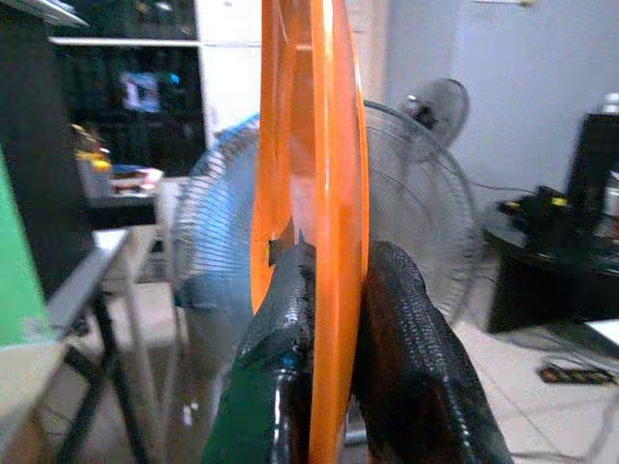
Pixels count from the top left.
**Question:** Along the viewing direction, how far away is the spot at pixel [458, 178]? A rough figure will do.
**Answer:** It's about 0.52 m away.

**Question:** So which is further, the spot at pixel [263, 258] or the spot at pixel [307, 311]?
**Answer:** The spot at pixel [263, 258], I'd say.

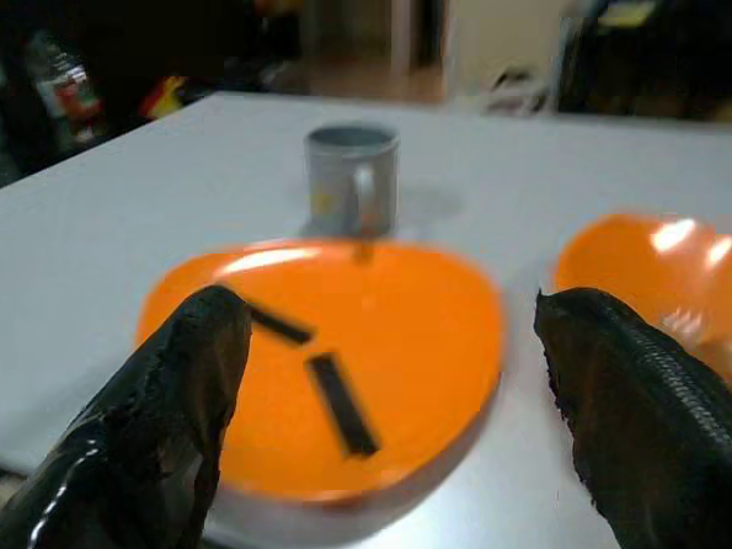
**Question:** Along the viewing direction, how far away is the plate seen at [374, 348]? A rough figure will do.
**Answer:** It's about 0.30 m away.

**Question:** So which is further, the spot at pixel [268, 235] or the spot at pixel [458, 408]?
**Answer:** The spot at pixel [268, 235], I'd say.

